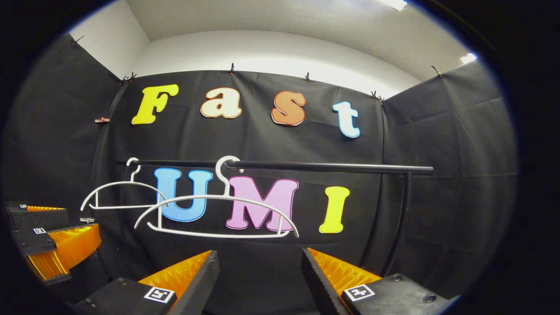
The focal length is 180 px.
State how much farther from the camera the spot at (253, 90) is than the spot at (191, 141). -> 6.3 in
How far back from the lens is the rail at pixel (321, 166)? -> 12.0 in
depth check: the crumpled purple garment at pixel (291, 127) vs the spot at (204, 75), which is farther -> not in the image
